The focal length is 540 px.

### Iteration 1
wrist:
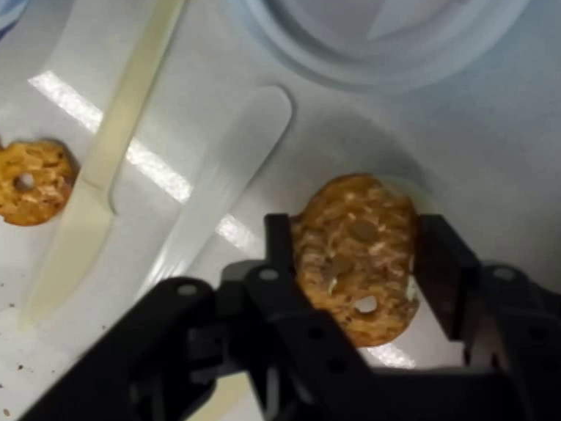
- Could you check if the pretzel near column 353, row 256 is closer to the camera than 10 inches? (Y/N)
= Y
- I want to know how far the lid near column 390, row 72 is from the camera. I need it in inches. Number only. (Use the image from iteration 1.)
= 6.8

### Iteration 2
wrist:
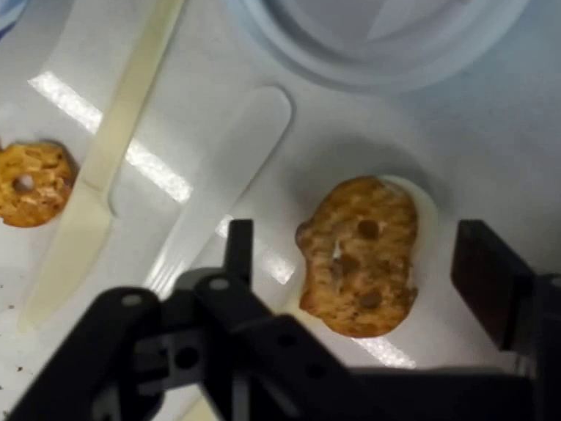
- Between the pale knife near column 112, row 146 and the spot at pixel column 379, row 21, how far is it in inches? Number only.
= 3.9

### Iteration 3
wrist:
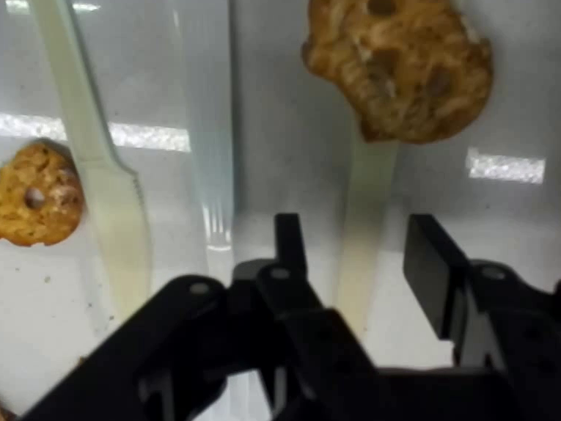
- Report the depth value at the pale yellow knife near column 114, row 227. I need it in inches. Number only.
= 6.9
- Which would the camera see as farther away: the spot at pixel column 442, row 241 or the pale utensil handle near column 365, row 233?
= pale utensil handle near column 365, row 233
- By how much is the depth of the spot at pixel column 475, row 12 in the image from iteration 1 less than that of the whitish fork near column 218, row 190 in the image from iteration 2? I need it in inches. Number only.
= 1.0
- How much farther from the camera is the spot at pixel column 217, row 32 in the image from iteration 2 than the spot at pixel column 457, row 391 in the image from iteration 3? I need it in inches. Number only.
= 3.1

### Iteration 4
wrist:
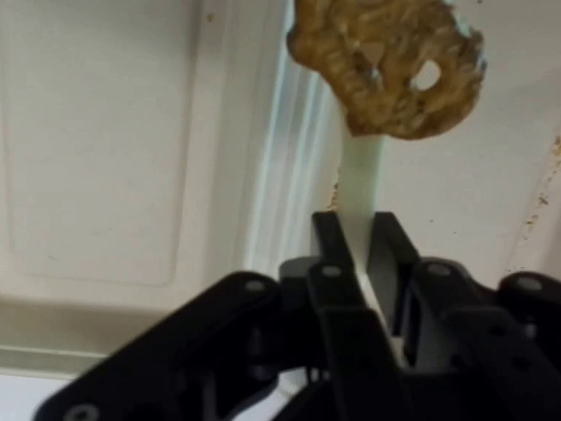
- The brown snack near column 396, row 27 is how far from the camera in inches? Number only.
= 5.4
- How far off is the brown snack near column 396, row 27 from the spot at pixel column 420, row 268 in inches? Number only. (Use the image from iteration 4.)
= 2.4
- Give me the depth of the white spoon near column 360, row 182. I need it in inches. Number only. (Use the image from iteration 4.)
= 6.4
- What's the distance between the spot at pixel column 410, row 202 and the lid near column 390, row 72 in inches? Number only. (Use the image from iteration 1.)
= 1.7
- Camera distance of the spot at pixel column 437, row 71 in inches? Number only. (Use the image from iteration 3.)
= 5.7
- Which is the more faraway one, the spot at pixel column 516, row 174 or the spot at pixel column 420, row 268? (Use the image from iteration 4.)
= spot at pixel column 516, row 174
